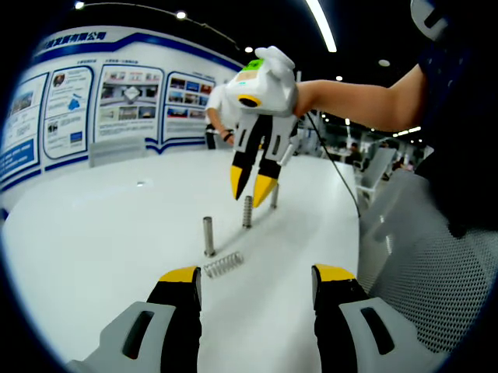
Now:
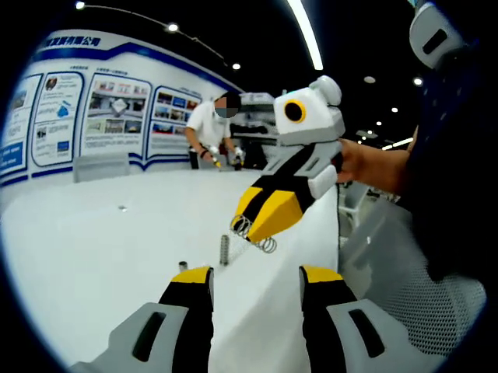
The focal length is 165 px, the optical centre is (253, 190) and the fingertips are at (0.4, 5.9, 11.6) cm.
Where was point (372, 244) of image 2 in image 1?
[387, 220]
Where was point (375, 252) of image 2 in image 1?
[393, 223]
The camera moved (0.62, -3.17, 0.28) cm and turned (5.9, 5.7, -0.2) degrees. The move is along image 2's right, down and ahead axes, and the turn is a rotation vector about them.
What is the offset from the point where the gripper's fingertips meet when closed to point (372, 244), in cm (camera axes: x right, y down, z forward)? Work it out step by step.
Match in image 1: (387, 220)
Lens distortion: too large to triangulate
Depth ~ 24.4 cm
Right of the camera ~ 22.9 cm
Down from the camera ~ 10.3 cm
Offset = (right, down, depth) - fingertips = (22.9, 10.3, 24.4) - (0.4, 5.9, 11.6) = (22.5, 4.4, 12.8) cm
Between the fingers? no
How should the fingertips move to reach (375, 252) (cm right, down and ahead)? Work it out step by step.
Match in image 1: (393, 223)
Lens distortion: too large to triangulate
Depth ~ 22.0 cm
Right of the camera ~ 21.8 cm
Down from the camera ~ 11.0 cm
Offset = (right, down, depth) - fingertips = (21.8, 11.0, 22.0) - (0.4, 5.9, 11.6) = (21.4, 5.1, 10.4) cm
Between the fingers? no
